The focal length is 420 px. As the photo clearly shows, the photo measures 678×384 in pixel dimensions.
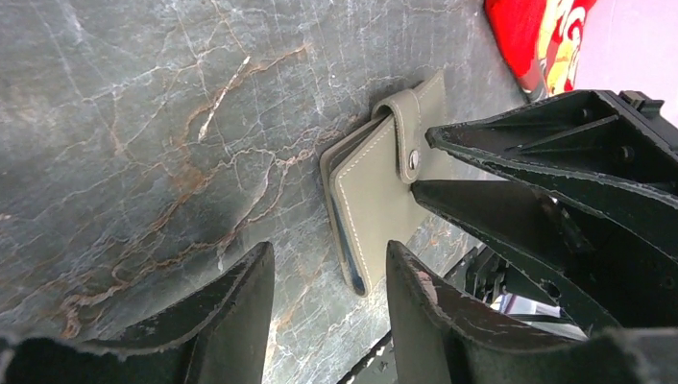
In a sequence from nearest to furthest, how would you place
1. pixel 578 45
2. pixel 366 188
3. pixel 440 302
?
1. pixel 440 302
2. pixel 366 188
3. pixel 578 45

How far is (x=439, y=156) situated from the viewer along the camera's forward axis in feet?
0.809

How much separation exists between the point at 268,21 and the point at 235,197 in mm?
61

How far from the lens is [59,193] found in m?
0.099

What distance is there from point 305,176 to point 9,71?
0.341 feet

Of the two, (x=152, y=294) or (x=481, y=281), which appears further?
(x=481, y=281)

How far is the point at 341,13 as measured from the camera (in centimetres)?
17.0

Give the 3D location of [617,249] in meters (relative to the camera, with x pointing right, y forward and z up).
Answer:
(0.126, 0.188, -0.026)

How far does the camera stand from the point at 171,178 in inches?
4.82

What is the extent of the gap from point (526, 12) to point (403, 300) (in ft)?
1.046

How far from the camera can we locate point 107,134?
0.105 metres

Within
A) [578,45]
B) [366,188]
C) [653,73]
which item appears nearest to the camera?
[366,188]

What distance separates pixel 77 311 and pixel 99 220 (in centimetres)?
2.5

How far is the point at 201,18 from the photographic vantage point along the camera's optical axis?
0.121m

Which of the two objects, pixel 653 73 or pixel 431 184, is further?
pixel 653 73

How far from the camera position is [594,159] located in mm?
182

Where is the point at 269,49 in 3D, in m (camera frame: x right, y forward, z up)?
(-0.024, 0.144, 0.049)

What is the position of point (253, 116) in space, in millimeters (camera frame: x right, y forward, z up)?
(-30, 143, 26)

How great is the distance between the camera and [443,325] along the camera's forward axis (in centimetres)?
7.6

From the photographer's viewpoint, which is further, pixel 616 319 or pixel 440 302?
pixel 616 319

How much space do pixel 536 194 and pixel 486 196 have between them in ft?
0.097

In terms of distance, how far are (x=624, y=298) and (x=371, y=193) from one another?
0.119 meters

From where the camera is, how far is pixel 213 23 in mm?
124
